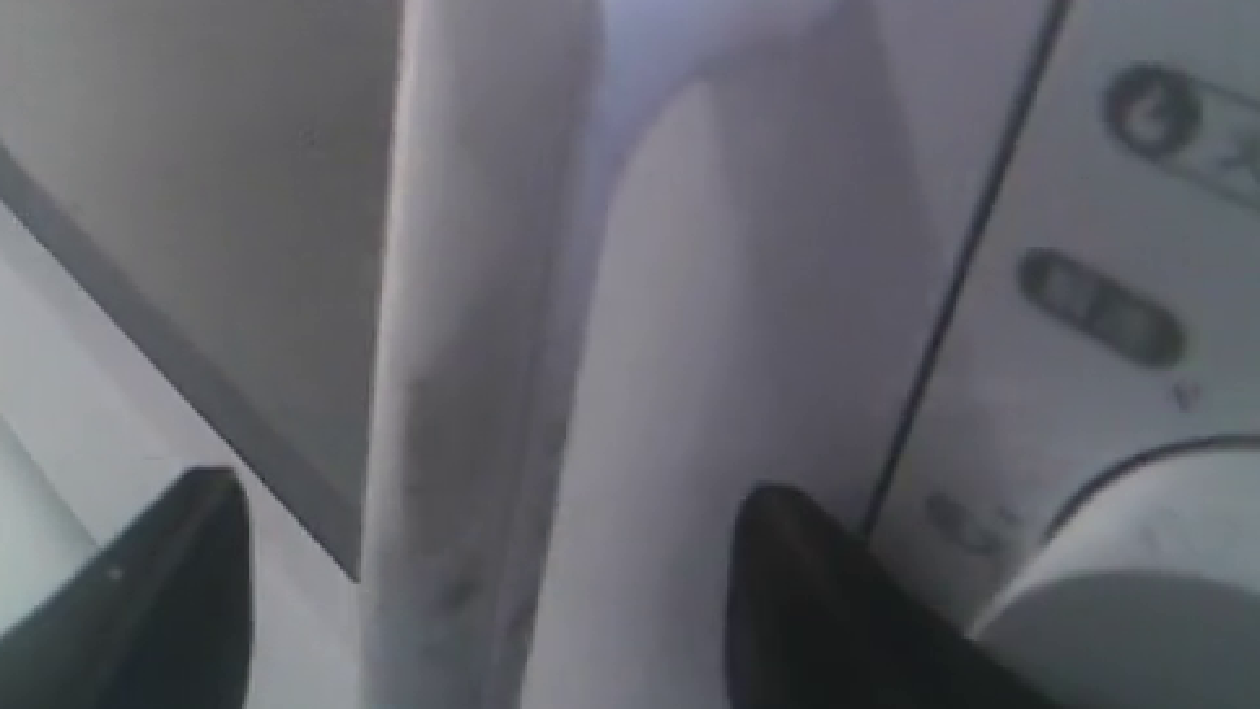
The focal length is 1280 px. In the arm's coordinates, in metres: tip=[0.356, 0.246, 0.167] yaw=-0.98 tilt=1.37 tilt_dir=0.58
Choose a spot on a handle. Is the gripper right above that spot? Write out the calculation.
Handle: pixel (497, 185)
Spot straight below the gripper: (486, 573)
Error right in the image ~ -0.003 m
Error up in the image ~ 0.007 m
Image right, in the arm's axes = (cos(yaw), sin(yaw)) = (cos(-0.98), sin(-0.98)) = (0.557, -0.830)
Image up, in the arm's axes = (-sin(yaw), cos(yaw)) = (0.830, 0.557)
Move = error right * image right + error up * image up = -0.003 * (0.557, -0.830) + 0.007 * (0.830, 0.557) = (0.004, 0.006) m
Target = tip + move = (0.356, 0.246) + (0.004, 0.006) = (0.360, 0.252) m
Distance to move = sqrt(0.004**2 + 0.006**2) = 0.007 m
Lined up (within 0.02 m)? 0.007 < 0.02, so yes
